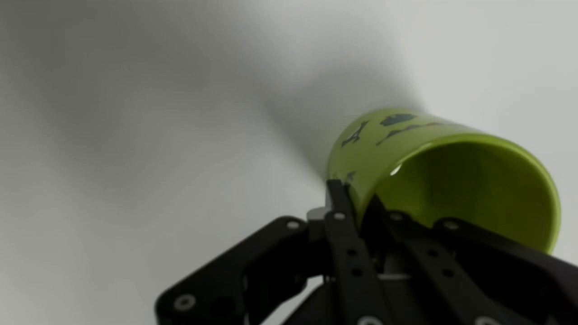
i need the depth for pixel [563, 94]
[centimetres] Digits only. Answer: 23
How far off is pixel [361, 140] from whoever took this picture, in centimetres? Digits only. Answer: 17
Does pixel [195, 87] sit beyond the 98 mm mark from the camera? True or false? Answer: True
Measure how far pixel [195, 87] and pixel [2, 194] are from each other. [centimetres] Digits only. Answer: 14
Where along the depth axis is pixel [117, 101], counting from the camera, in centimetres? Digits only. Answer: 19
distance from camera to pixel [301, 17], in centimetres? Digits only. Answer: 19
